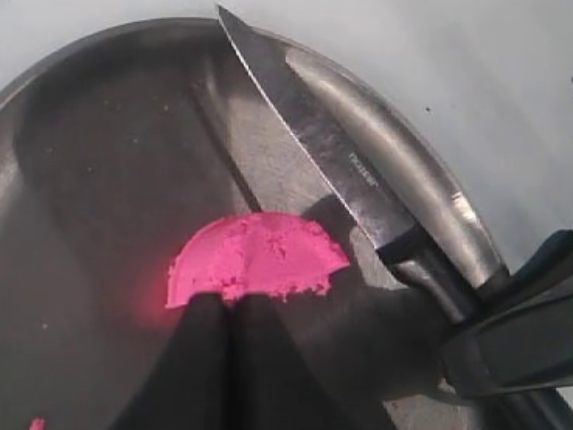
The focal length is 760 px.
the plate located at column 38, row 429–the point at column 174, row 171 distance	0.103 metres
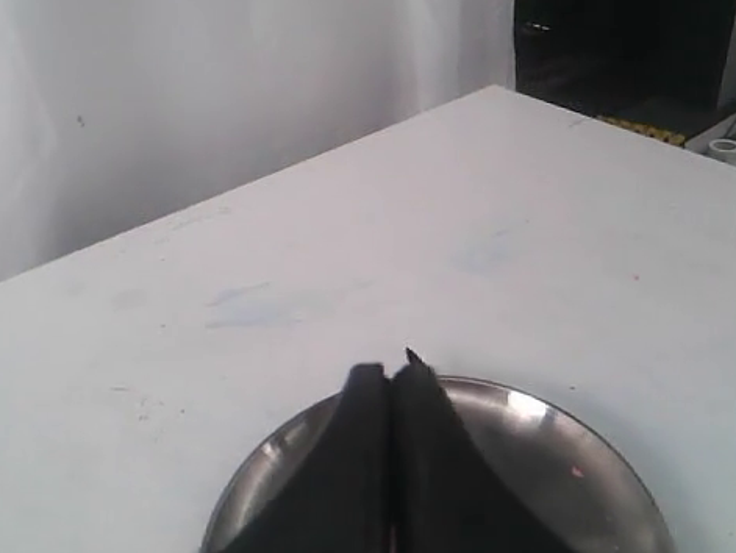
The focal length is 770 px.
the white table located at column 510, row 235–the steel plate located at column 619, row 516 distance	0.330 metres
